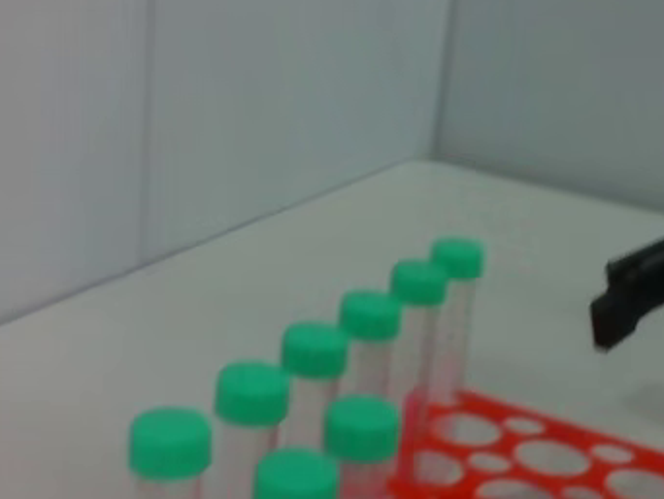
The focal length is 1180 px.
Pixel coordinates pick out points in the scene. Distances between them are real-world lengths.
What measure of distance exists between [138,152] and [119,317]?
101 millimetres

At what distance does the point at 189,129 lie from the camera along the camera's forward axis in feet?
2.33

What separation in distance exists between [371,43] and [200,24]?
204 millimetres

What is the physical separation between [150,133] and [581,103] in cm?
39.0

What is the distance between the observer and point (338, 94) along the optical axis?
847 mm

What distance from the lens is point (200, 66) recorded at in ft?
2.31

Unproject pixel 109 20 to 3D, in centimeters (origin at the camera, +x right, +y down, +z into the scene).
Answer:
(-11.6, -12.0, 62.8)

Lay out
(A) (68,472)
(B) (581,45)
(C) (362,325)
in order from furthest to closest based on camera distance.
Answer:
(B) (581,45) > (A) (68,472) > (C) (362,325)

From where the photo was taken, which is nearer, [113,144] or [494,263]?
[113,144]

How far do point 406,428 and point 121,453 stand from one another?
0.14 m

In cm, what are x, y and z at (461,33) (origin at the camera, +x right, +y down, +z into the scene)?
(10.5, -17.6, 96.0)

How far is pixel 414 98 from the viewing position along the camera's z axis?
37.32 inches

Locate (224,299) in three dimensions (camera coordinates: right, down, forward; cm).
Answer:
(-6.1, 2.9, 67.3)

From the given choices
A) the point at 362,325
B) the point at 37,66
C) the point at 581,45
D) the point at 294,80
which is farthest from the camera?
the point at 581,45

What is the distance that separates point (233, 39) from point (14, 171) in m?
0.18

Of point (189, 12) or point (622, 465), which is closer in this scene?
point (622, 465)

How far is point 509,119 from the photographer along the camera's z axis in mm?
959

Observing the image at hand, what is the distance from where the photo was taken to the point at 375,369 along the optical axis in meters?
0.39

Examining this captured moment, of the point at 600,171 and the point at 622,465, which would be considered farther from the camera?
the point at 600,171

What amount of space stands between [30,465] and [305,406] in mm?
181

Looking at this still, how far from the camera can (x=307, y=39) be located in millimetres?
793

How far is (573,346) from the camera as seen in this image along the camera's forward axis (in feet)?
2.16

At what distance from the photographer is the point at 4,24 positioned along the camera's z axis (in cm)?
56.9
